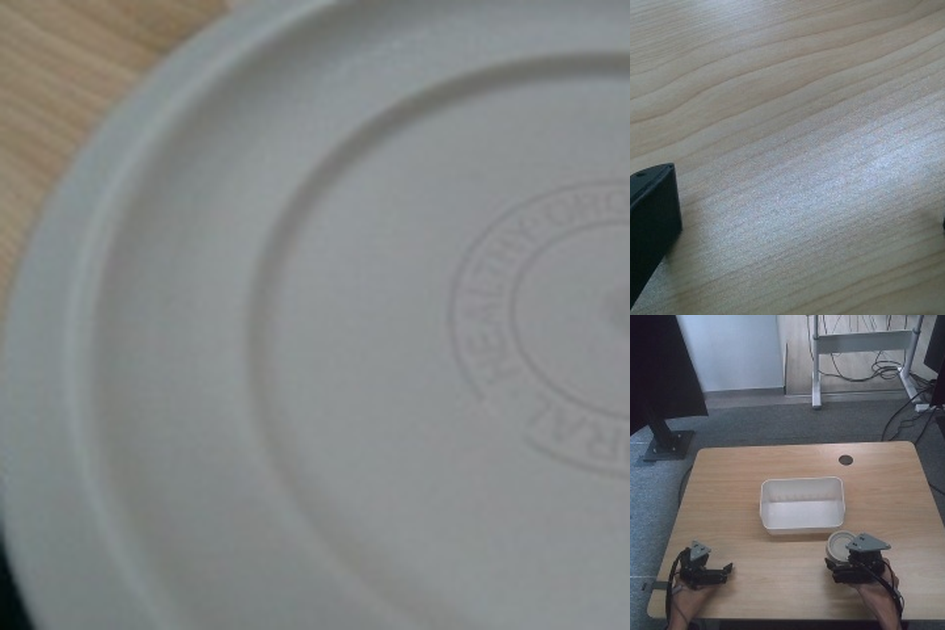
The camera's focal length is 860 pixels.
- Would you say pixel (612, 132) or pixel (17, 117) is farther from the camera? Format: JSON
- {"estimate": "pixel (17, 117)"}
- the depth at pixel (612, 100), in inches? Format: JSON
- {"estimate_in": 3.7}
- Need depth of pixel (232, 2) from the camera. In inches, please. Format: JSON
- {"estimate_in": 10.2}
- Pixel (108, 77) — depth, in inches? Format: JSON
- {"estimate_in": 11.9}
- Is pixel (532, 69) more than 2 inches from where the picture was taken? Format: JSON
- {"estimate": true}
- how far apart pixel (108, 77) and pixel (532, 69)
In inches, please. Format: JSON
- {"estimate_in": 9.1}
